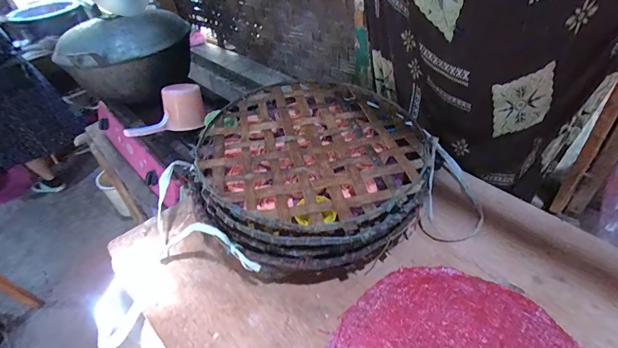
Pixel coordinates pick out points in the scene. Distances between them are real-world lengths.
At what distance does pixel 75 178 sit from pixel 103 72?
149.5cm

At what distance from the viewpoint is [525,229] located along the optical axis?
2.026ft

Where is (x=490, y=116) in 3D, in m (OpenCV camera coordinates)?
(0.339, -0.107, 0.642)

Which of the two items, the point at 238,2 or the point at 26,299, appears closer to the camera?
the point at 238,2

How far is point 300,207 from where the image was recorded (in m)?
0.514

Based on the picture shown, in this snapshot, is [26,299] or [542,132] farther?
[26,299]

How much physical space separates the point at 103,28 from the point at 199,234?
649 mm

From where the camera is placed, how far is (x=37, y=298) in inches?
65.34

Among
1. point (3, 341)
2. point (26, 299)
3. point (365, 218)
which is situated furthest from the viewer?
point (26, 299)

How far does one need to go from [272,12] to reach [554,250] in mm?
984

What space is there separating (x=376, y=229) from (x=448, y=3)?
0.408 m

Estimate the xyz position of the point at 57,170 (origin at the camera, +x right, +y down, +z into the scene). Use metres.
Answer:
(-1.668, -0.026, 2.283)

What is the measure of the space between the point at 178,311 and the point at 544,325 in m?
0.553

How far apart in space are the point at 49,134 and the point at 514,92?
104.08 inches

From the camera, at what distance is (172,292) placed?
0.579m

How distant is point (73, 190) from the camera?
2290 mm

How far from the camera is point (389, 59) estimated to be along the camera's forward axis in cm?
73.3

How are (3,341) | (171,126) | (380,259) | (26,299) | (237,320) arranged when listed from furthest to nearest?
(26,299) > (3,341) > (171,126) > (380,259) > (237,320)

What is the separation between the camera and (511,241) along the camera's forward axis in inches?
23.84

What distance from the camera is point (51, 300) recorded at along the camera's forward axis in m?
1.653

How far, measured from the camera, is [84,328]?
147.1 centimetres

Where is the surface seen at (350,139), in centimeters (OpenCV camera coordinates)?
(7.5, -6.2, 63.0)

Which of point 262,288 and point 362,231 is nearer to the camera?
point 362,231
